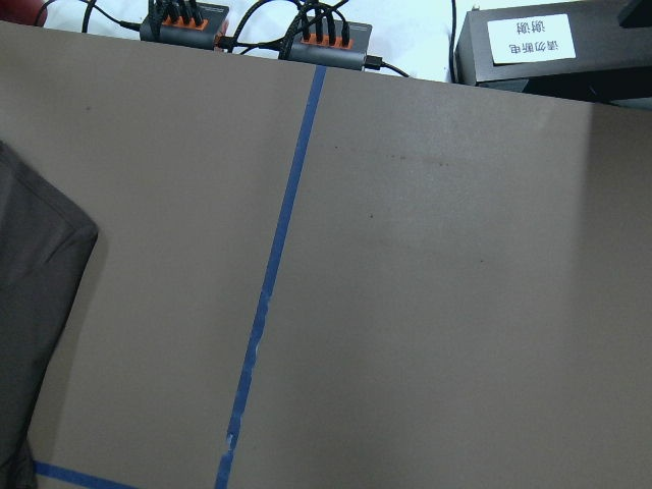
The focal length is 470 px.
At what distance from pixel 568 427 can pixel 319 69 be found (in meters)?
0.373

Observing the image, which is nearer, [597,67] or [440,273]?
[440,273]

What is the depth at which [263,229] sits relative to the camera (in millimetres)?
419

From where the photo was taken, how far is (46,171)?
1.476ft

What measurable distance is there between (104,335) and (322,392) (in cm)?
19.8

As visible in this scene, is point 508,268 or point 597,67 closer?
point 508,268

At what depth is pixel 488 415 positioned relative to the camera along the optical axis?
0.373 metres

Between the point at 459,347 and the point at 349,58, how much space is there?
1.080 ft

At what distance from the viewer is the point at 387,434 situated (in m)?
0.376

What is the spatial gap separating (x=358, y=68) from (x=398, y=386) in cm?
33.9

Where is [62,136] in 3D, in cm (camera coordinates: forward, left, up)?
(45.5, 25.6, 10.4)

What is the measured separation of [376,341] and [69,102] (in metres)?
0.374

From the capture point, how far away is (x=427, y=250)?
404 millimetres

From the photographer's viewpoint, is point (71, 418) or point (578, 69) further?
point (578, 69)

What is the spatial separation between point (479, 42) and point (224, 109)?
26.2 centimetres

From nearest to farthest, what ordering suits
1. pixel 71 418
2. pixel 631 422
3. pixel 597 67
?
pixel 631 422, pixel 71 418, pixel 597 67

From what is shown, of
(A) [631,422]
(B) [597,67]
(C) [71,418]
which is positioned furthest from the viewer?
(B) [597,67]

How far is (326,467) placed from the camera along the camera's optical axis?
375 mm

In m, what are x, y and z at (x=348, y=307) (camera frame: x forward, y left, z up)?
(0.399, -0.018, -0.054)

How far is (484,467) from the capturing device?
0.366 m

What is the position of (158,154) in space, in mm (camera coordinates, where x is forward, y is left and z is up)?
(443, 159, 83)

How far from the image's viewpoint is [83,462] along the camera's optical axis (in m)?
0.393

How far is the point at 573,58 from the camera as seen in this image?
45.9cm
